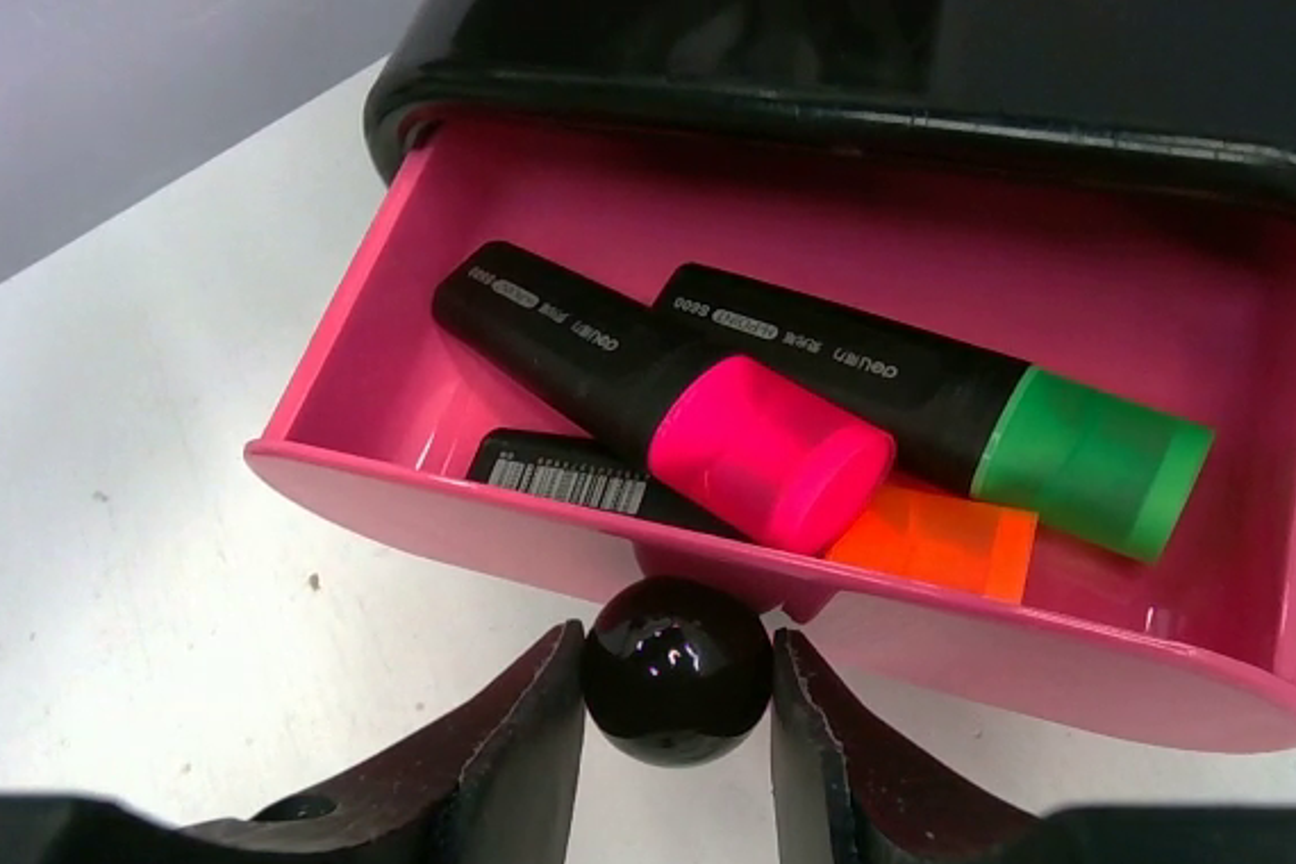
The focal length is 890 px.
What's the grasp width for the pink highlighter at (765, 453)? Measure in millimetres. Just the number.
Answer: 25
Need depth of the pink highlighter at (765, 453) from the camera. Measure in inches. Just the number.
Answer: 5.4
